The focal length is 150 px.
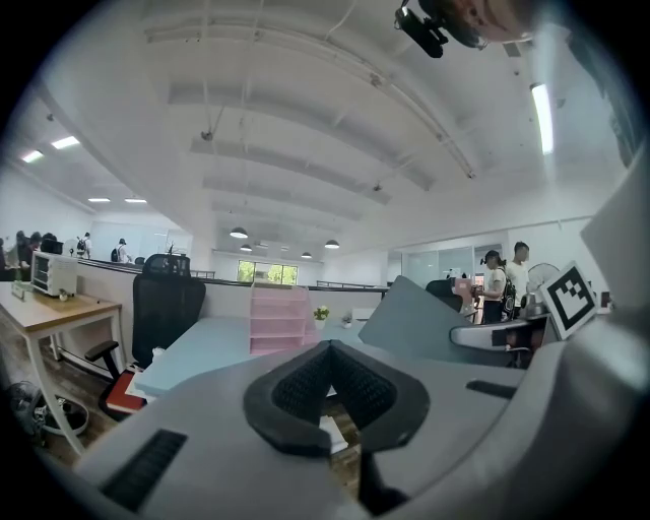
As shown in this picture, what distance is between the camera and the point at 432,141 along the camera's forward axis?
6.513ft

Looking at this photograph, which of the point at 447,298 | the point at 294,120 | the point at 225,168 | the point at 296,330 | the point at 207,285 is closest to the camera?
the point at 296,330

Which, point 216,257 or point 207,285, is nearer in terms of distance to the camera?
point 207,285

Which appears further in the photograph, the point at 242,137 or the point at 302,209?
the point at 302,209

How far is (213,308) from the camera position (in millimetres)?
906

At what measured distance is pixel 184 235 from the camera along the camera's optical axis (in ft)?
12.838

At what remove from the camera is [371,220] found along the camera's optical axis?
4822mm

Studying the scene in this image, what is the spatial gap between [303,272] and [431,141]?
576.9 centimetres

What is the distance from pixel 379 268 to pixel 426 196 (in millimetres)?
2520

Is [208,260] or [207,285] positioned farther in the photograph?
[208,260]

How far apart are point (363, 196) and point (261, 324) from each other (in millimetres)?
4301

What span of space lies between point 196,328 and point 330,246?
14.632 feet

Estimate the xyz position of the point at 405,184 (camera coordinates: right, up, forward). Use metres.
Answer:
(2.007, 1.963, 3.421)

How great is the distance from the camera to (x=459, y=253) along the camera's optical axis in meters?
3.928

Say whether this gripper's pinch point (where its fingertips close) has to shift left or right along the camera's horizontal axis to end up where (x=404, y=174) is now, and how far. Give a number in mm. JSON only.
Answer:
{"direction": "right", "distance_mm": 1654}

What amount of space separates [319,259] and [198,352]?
238.34 inches

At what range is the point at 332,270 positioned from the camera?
627.9cm

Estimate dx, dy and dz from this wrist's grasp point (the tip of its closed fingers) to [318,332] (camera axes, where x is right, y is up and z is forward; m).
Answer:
(-0.060, -0.391, 0.789)

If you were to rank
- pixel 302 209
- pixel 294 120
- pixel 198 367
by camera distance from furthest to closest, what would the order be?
pixel 302 209 → pixel 294 120 → pixel 198 367

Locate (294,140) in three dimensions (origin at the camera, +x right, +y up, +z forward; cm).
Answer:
(-63.9, 235.3, 250.5)

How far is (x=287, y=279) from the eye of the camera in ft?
19.637

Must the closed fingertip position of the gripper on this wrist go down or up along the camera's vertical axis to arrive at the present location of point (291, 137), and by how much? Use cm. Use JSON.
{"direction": "up", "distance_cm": 241.6}

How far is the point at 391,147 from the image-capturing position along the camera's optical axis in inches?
94.74

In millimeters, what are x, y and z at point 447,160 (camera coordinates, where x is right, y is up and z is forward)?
(2436, 2032, 2297)

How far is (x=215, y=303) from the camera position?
916 millimetres

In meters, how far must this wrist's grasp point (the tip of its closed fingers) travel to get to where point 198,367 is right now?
0.583

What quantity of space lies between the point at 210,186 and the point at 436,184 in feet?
19.916
